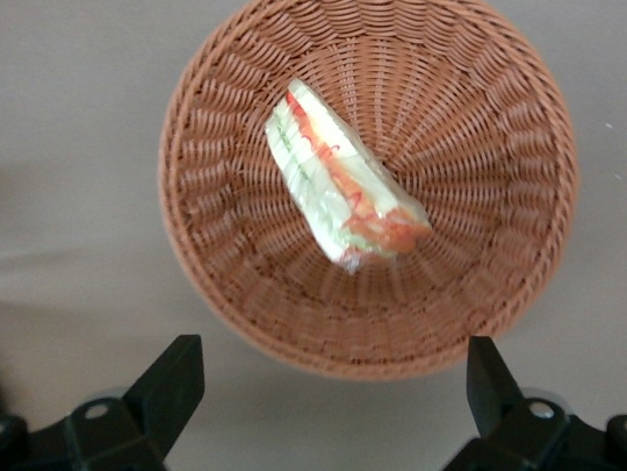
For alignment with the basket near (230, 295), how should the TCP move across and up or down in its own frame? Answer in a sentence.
You'd move 0.095 metres to the left and 0.051 metres down.

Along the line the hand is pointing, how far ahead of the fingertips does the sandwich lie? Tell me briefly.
Around 0.097 metres to go.

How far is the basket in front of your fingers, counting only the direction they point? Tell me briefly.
Approximately 0.172 metres.

